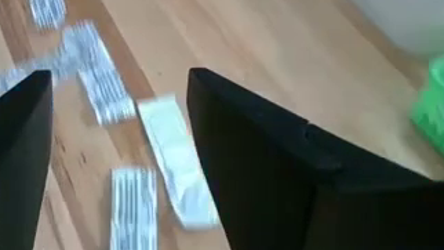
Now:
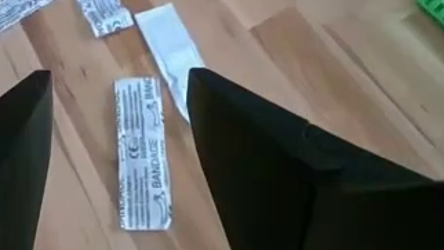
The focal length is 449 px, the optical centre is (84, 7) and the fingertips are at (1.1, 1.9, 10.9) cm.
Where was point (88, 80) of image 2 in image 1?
[88, 167]
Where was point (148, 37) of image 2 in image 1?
[148, 129]
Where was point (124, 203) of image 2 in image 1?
out of view
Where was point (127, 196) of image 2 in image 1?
out of view
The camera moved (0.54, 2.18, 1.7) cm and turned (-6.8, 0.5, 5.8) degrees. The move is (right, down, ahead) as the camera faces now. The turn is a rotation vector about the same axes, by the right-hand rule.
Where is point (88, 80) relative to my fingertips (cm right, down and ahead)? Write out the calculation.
Same point in image 1: (88, 167)
Lens distortion: small
Without the rotation = (88, 167) rotated by (6.8, -0.5, -5.8) degrees = (97, 108)
Disparity in y = 108 - 80 = 28 px
Pixels from centre = 108 - 7 = 101 px
Depth = (focal length * move down - pixels from centre * move ahead) / disparity = (449 * 2.18 - 101 * 1.7) / 28 = (978.82 - 171.7) / 28 = 807.12 / 28 = 28.8 cm
Right of the camera = (x - centre x) * depth / focal length = (88 - 84) * 28.8 / 449 = 0.3 cm
Down from the camera = (y - centre y) * depth / focal length = (80 - 7) * 28.8 / 449 = 4.7 cm
From the fingertips = (right, down, depth) - fingertips = (0.3, 4.7, 28.8) - (1.1, 1.9, 10.9) = (-0.8, 2.8, 17.9) cm
Between the fingers? no
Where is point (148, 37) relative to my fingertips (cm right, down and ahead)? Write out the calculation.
Same point in image 1: (148, 129)
Lens distortion: small
Without the rotation = (148, 129) rotated by (6.8, -0.5, -5.8) degrees = (152, 67)
Disparity in y = 67 - 37 = 30 px
Pixels from centre = 67 - 7 = 60 px
Depth = (focal length * move down - pixels from centre * move ahead) / disparity = (449 * 2.18 - 60 * 1.7) / 30 = (978.82 - 102) / 30 = 876.82 / 30 = 29.2 cm
Right of the camera = (x - centre x) * depth / focal length = (148 - 84) * 29.2 / 449 = 4.2 cm
Down from the camera = (y - centre y) * depth / focal length = (37 - 7) * 29.2 / 449 = 2.0 cm
From the fingertips = (right, down, depth) - fingertips = (4.2, 2.0, 29.2) - (1.1, 1.9, 10.9) = (3.1, 0.1, 18.3) cm
Between the fingers? no
